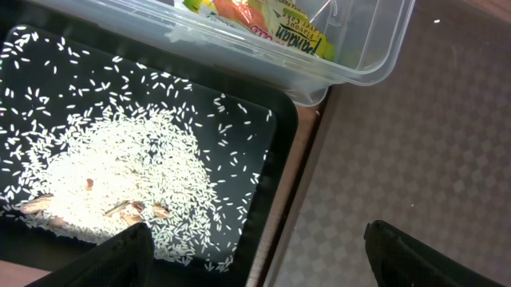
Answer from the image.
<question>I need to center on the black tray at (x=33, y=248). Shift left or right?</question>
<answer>left</answer>
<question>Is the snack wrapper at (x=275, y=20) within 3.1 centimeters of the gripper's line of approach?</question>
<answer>no</answer>
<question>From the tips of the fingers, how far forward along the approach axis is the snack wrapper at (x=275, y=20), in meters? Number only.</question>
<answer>0.177</answer>
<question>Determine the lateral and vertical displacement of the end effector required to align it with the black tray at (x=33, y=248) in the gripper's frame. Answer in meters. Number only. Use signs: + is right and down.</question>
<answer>-0.189, 0.103</answer>
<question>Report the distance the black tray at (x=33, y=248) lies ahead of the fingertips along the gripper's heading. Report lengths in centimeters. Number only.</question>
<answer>8.5</answer>
